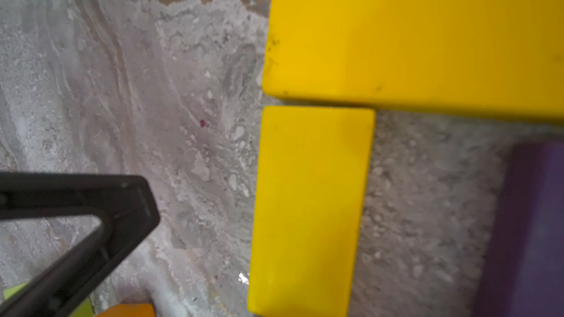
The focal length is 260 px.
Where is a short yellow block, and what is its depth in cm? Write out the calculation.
Location: (315, 142)
Endpoints: (254, 215), (359, 228)
Size in pixels = sqrt((359 - 254)^2 + (228 - 215)^2) = 106 px
Real size ≈ 3.0 cm
Distance = focal length * real size / size in pixels = 260 * 3.0 / 106 = 7.4 cm
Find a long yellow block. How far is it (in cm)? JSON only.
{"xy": [465, 37], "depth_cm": 5.3}
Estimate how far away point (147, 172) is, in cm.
11.7
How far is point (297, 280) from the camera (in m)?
0.076
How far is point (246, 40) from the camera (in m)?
0.090
